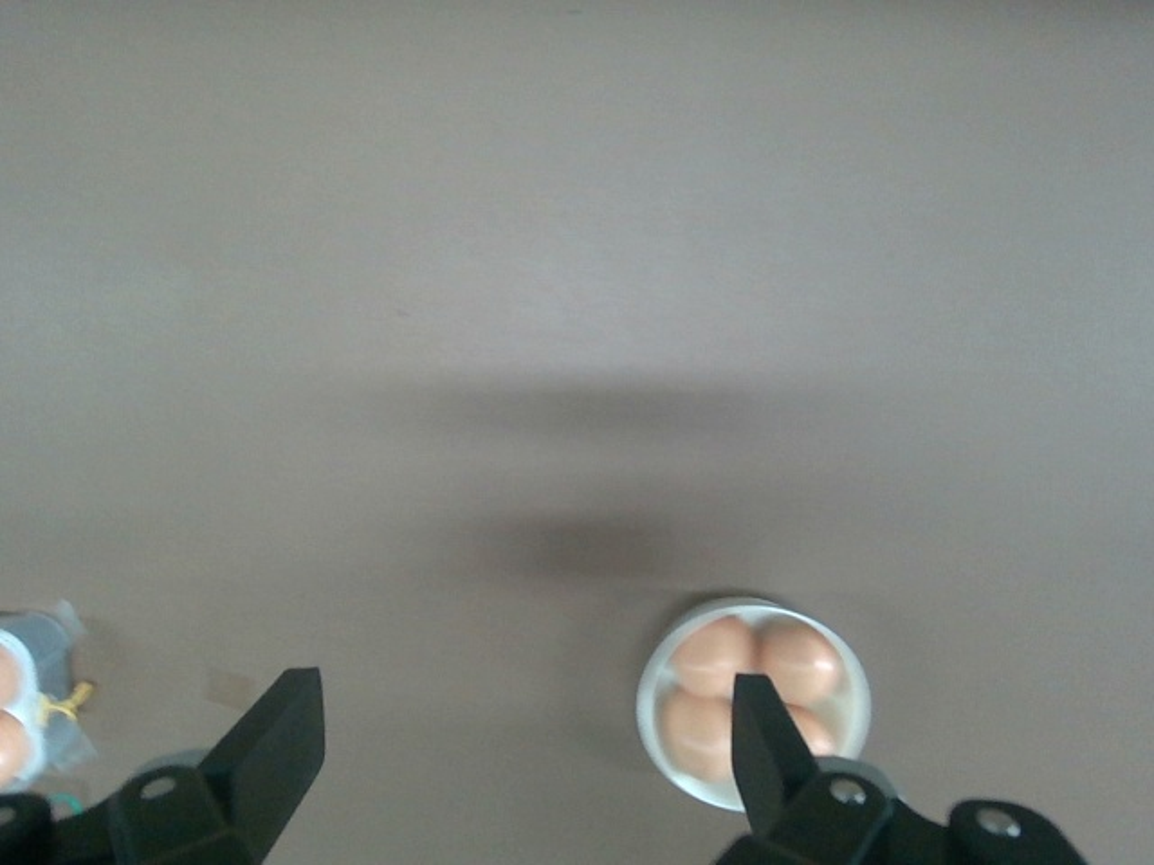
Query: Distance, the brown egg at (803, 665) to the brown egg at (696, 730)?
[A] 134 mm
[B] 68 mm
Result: B
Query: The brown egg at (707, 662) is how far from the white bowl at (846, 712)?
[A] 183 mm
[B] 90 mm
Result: B
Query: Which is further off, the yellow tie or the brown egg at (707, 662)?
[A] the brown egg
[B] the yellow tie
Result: B
